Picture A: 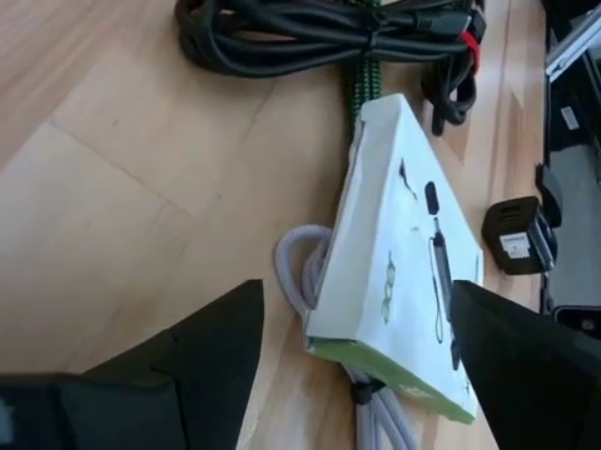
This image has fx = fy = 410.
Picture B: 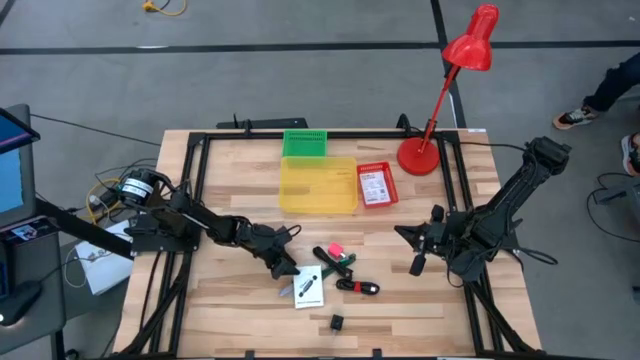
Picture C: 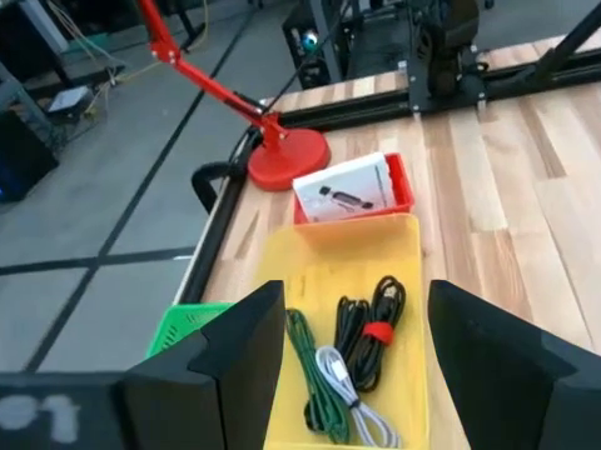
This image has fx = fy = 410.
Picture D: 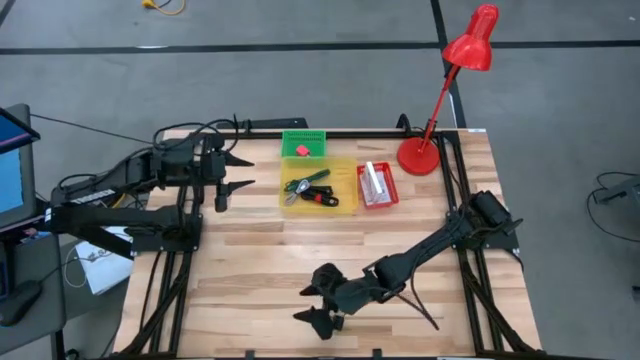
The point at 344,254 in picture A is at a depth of 4 inches.
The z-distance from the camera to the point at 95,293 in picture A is 4 inches.
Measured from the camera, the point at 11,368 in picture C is 72 inches away.
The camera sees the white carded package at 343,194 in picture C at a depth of 20 inches.
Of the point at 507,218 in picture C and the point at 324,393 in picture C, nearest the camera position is the point at 324,393 in picture C.
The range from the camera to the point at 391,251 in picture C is 20 inches.
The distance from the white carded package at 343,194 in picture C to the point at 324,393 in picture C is 10 inches.
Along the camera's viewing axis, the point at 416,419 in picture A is 7 inches out.
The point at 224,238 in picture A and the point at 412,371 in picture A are 3 inches apart.
